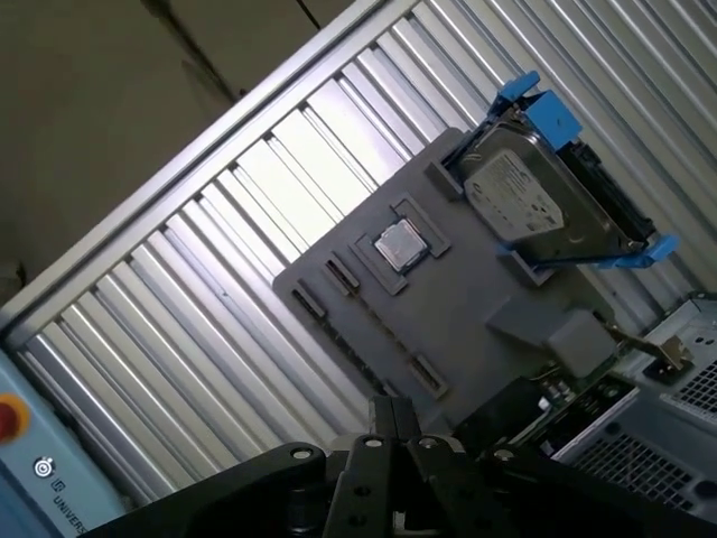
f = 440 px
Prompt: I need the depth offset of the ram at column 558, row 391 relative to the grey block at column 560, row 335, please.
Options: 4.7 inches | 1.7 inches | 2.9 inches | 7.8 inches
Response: 2.9 inches

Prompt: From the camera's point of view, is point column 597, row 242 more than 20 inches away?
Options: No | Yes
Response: No

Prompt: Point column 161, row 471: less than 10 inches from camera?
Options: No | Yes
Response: No

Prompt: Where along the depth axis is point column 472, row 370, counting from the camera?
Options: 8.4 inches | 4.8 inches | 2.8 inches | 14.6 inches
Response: 14.6 inches

